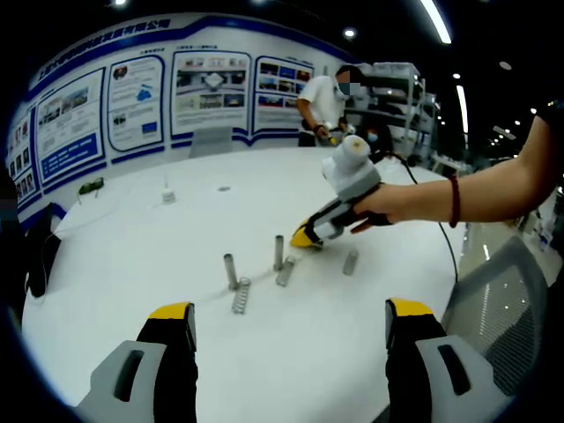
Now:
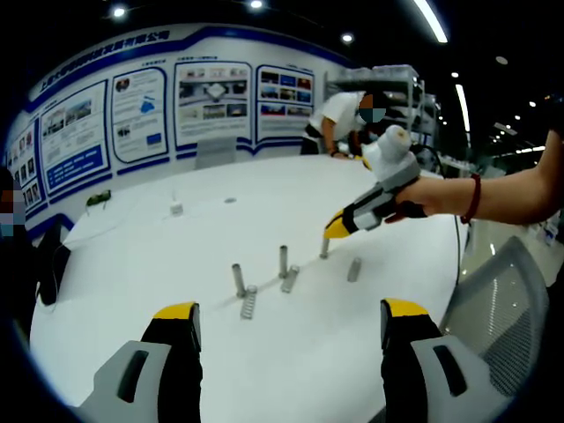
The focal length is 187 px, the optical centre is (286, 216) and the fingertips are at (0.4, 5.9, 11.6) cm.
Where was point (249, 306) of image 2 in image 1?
[242, 300]
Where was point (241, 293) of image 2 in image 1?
[234, 285]
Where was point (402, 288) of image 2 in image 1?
[400, 284]
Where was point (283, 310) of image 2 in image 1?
[277, 304]
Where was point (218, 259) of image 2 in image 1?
[209, 249]
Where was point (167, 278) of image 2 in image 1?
[158, 269]
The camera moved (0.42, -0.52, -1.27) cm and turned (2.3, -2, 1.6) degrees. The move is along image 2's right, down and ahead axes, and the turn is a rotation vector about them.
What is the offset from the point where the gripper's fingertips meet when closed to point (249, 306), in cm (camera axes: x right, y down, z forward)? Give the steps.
Match in image 1: (242, 300)
Lens distortion: small
Corrected for the turn = (242, 300) rotated by (-2.3, 2, -1.6) degrees = (251, 310)
Shift in y = 310 - 306 = 4 px, too small to triangulate
Depth: about 23.7 cm
Right of the camera: about -5.2 cm
Down from the camera: about 12.7 cm
From the fingertips = (right, down, depth) - fingertips = (-5.2, 12.7, 23.7) - (0.4, 5.9, 11.6) = (-5.6, 6.8, 12.1) cm
Is that point where the fingertips would close? no
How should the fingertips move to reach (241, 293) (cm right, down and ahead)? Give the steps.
Match in image 1: (234, 285)
Lens distortion: small
Corrected for the turn = (234, 285) rotated by (-2.3, 2, -1.6) degrees = (242, 294)
Shift in x = 242 - 241 = 1 px, too small to triangulate
Depth: about 24.7 cm
Right of the camera: about -6.4 cm
Down from the camera: about 11.0 cm
From the fingertips = (right, down, depth) - fingertips = (-6.4, 11.0, 24.7) - (0.4, 5.9, 11.6) = (-6.8, 5.1, 13.1) cm
Is that point where the fingertips would close? no
